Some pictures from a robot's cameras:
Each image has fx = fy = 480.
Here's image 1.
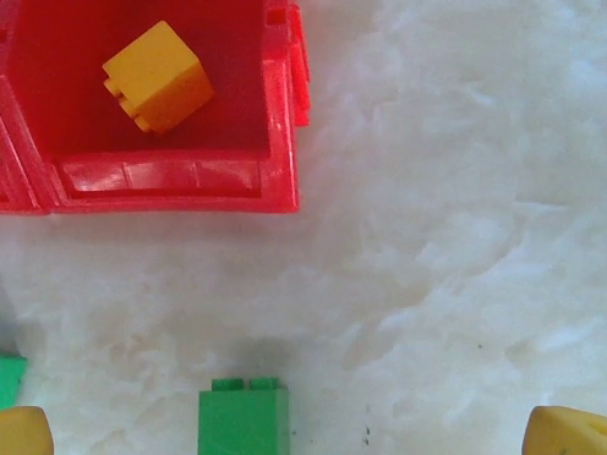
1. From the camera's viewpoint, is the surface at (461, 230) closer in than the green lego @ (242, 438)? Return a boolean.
False
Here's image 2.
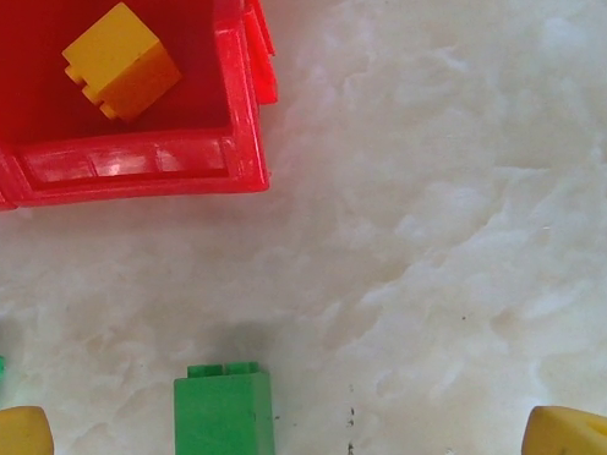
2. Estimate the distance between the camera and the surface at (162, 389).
21.4cm.
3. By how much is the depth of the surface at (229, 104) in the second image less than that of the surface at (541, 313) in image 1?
3.0cm.
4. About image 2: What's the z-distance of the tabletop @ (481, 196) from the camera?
21.7cm.
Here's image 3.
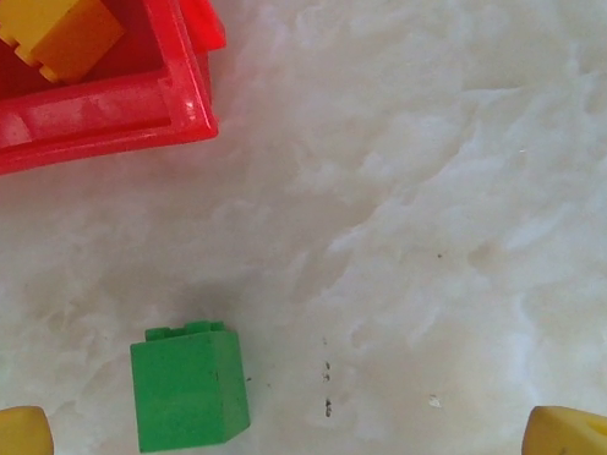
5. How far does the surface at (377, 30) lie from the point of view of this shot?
21.5cm.
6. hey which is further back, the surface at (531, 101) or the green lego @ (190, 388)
The surface at (531, 101).
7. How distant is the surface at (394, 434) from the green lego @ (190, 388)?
7.8cm.
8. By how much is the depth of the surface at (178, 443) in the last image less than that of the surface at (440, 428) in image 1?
4.4cm.
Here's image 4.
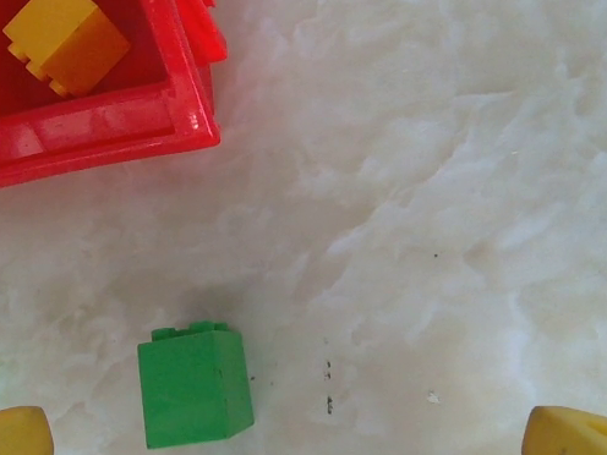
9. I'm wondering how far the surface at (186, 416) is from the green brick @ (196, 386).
1.1cm.
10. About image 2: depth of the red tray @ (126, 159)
20.1cm.
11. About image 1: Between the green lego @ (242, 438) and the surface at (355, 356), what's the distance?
6.3cm.
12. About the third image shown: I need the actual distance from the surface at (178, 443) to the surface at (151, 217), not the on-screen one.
10.0cm.
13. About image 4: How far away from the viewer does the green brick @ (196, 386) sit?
16.9cm.
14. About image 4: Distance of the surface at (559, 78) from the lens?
20.3cm.
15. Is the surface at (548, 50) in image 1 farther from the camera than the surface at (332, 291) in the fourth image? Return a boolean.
True
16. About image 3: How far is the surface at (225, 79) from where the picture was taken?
22.3cm.
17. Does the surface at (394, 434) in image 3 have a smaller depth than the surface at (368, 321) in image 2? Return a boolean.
True
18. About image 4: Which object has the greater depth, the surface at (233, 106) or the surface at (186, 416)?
The surface at (233, 106).
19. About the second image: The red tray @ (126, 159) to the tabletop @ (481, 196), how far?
15.5cm.
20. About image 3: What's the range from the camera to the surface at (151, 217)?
21.5cm.
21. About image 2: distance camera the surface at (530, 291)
20.3cm.
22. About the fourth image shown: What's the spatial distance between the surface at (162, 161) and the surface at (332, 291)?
10.4cm.
